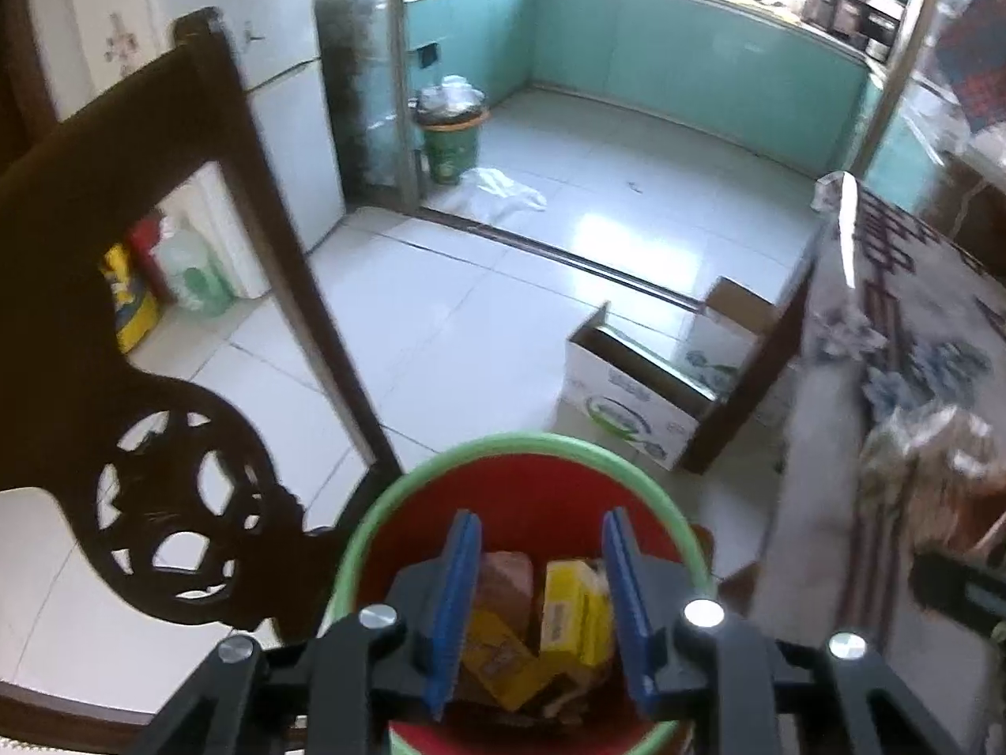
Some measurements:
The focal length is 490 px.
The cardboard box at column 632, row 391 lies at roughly 98.6 cm from the camera.
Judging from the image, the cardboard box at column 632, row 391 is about 32.2 cm long.
